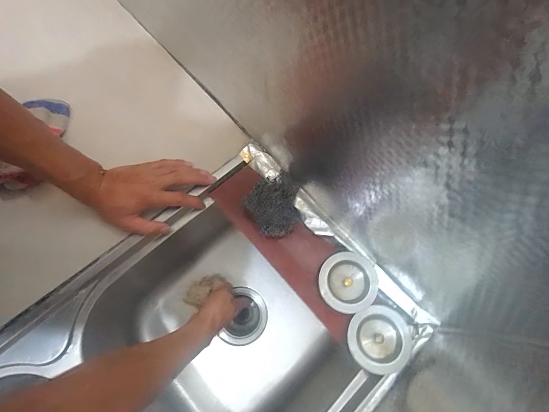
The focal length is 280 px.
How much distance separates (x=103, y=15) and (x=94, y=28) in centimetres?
4.0

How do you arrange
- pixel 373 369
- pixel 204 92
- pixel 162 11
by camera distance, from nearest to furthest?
pixel 373 369 < pixel 162 11 < pixel 204 92

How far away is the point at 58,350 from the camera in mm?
386

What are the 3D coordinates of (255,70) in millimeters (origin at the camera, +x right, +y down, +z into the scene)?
(-23, -157, 324)

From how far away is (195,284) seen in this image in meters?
0.52

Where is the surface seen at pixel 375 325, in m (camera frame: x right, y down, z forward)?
(0.146, 0.172, 0.404)

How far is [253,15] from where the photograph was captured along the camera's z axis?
0.869 feet

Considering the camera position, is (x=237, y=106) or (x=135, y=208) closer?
(x=135, y=208)

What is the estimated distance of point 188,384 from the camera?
1.704 feet

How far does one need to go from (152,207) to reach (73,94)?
1.273 feet

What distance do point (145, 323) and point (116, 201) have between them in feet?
0.79

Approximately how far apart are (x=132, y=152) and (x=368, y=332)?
55.5 cm

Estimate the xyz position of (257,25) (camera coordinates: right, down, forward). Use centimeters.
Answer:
(-1.7, -17.4, 26.9)

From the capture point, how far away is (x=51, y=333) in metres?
0.39

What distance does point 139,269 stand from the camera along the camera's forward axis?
66.7 cm

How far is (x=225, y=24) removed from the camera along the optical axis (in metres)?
0.31

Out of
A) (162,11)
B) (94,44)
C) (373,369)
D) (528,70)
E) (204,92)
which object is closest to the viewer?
(528,70)

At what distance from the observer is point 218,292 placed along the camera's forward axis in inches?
19.69

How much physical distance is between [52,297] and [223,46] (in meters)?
0.41

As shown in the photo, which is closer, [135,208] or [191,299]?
[135,208]

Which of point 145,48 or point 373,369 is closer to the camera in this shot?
point 373,369

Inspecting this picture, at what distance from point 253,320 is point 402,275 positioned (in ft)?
1.21

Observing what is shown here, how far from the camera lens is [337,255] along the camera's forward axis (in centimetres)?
42.2
